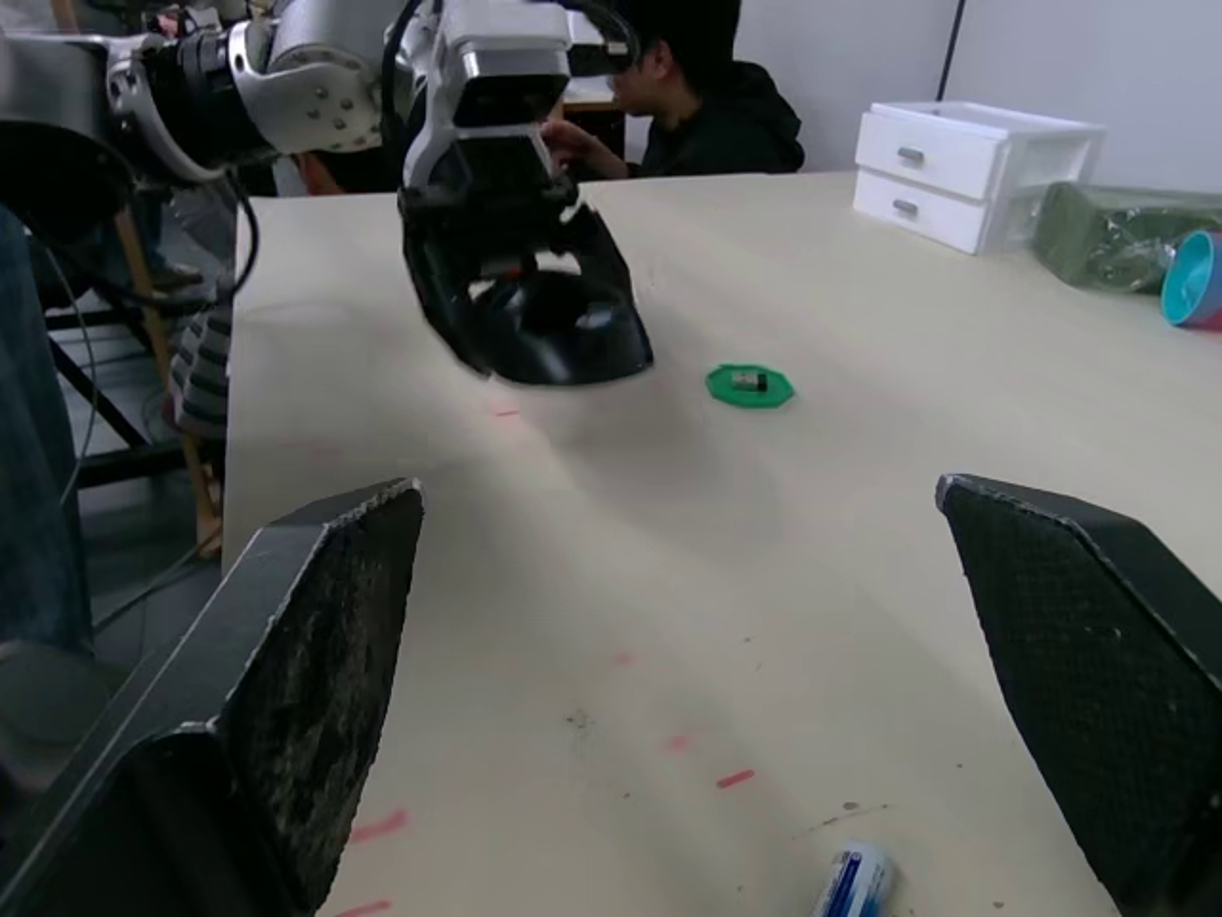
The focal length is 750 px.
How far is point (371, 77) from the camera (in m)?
0.34
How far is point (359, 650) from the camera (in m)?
0.08
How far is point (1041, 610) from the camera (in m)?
0.08
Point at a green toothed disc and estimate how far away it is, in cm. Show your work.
Position in the image: (747, 388)
Edge pixels: (707, 385), (793, 385)
Span in pixels = 793 − 707 = 86 px
Actual span ≈ 5.0 cm
Distance from the camera = focal length × actual span / span in pixels = 750 × 5.0 / 86 = 43.6 cm
